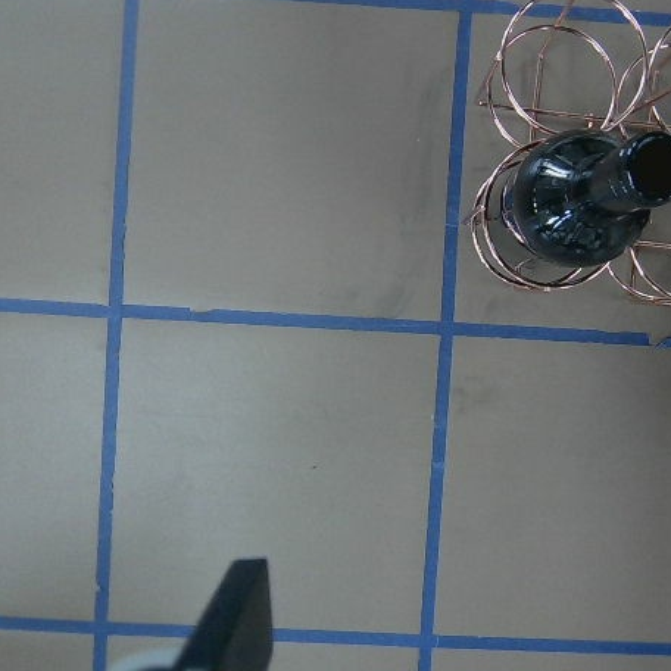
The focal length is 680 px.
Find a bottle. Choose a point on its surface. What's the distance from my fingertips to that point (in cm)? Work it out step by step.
Where the fingertips would meet: pixel (472, 564), depth: about 16.0 cm
Bottle: pixel (577, 199), depth: about 32.1 cm
Forward = object depth - fingertip depth = 32.1 - 16.0 = 16.1 cm
Right of the fingertips: about 6.1 cm
Down from the fingertips: about -11.3 cm
Total distance = sqrt(forward^2 + right^2 + down^2) = sqrt(16.1^2 + 6.1^2 + (-11.3)^2) = 20.6 cm
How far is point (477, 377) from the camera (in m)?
0.51
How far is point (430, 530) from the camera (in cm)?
51.8
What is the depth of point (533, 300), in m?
0.51
